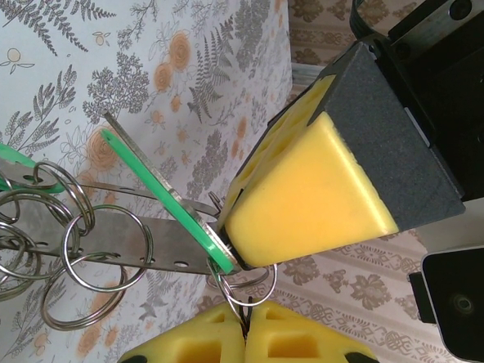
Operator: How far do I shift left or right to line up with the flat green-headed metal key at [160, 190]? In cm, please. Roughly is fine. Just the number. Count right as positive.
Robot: -2
